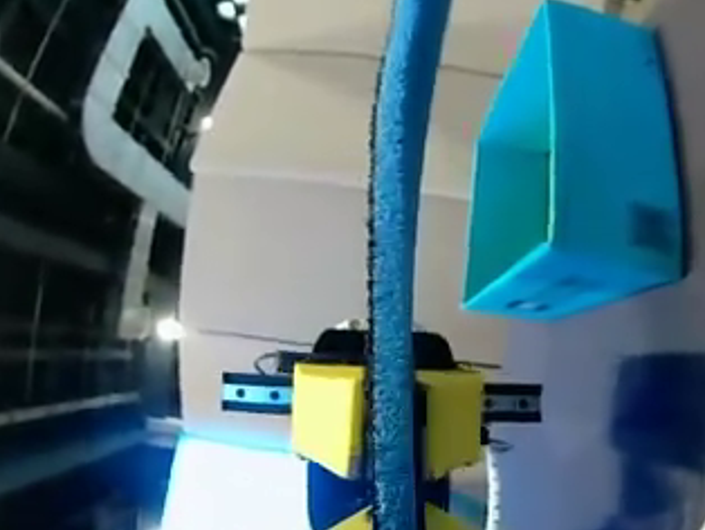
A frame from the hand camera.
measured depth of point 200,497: 1.73 metres
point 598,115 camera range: 0.39 metres
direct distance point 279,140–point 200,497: 1.53 metres
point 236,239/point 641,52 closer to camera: Point 641,52
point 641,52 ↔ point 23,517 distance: 5.86 metres
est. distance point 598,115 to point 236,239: 1.72 metres
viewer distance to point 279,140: 1.97 metres
